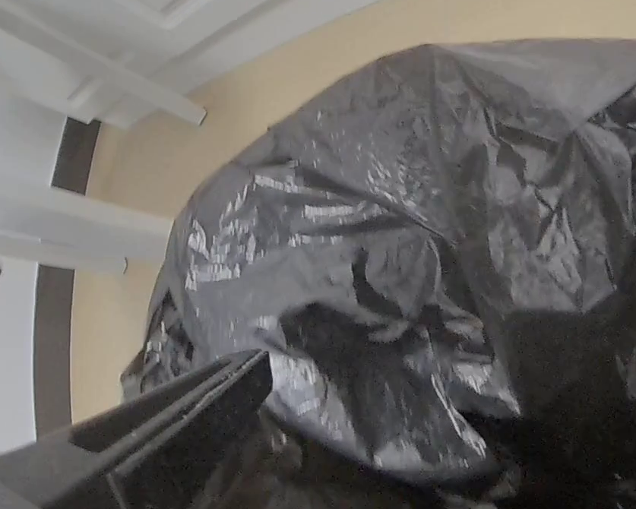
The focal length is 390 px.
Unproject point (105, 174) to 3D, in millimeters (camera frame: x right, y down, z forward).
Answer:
(-520, -167, 931)

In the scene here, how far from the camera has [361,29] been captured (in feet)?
1.420

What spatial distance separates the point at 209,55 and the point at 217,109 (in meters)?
0.087

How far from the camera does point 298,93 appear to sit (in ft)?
1.620

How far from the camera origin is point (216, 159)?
0.603m

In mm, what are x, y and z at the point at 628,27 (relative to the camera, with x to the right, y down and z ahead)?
(256, -186, 224)

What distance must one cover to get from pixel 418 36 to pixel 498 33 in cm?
9.6

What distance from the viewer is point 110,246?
0.279 metres

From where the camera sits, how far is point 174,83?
2.162ft

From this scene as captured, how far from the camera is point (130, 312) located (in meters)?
0.730

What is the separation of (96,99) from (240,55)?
0.353 metres

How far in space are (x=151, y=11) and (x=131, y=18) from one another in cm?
3.9

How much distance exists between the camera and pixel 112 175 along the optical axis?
900mm

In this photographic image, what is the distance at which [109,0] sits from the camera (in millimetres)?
441

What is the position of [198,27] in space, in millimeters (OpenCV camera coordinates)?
(-180, -295, 492)

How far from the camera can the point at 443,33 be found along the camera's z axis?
1.160 feet
